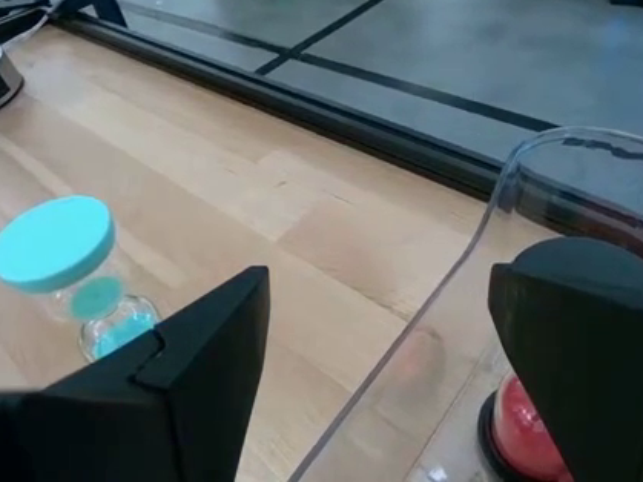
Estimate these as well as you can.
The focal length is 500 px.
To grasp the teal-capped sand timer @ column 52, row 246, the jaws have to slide left.
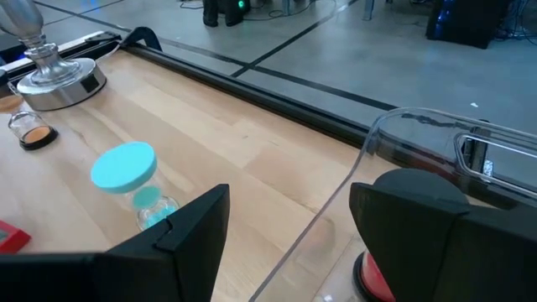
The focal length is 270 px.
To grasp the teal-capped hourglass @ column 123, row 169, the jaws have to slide left.
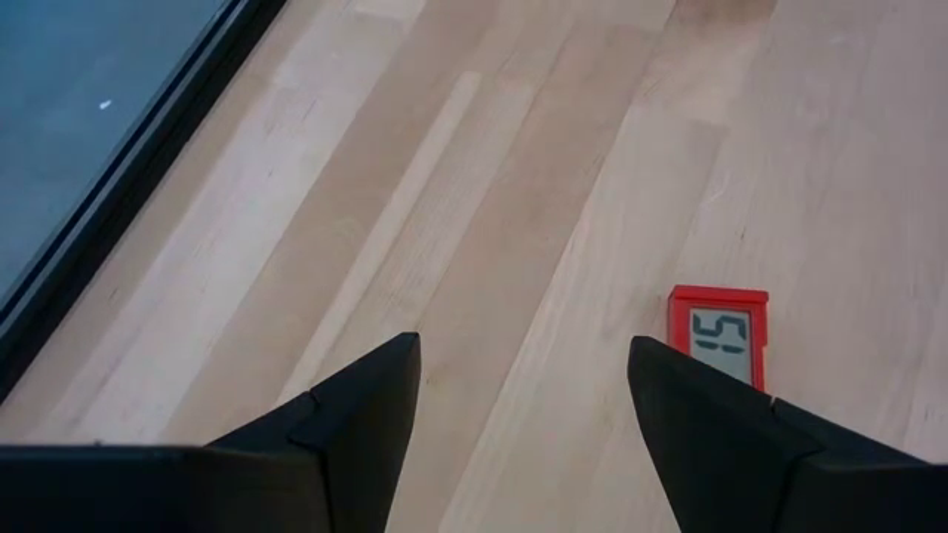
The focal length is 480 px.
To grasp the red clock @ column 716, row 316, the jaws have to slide right.
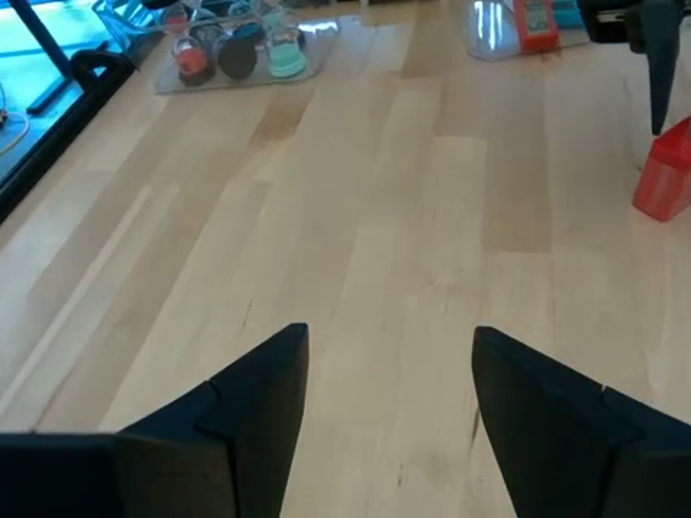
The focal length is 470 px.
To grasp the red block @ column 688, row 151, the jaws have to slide right.
